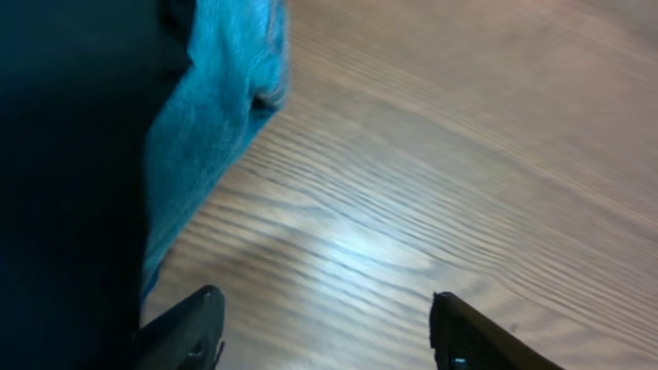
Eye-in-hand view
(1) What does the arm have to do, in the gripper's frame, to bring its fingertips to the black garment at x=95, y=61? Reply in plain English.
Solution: Looks like 0.133m to the left, 0.053m up and 0.128m forward.
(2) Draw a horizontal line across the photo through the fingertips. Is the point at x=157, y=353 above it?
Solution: No.
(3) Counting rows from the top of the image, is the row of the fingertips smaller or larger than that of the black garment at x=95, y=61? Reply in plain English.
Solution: The row number is larger for the fingertips.
